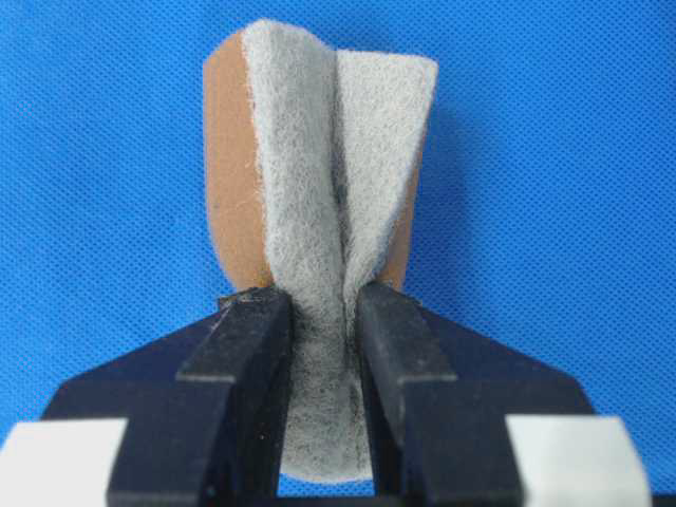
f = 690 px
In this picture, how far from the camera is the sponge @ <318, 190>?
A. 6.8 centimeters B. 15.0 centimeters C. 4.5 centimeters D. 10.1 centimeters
B.
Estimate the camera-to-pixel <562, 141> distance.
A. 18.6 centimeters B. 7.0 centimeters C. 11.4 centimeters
A.
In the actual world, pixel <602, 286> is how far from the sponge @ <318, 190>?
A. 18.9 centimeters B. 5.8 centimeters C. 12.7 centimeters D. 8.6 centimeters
D.
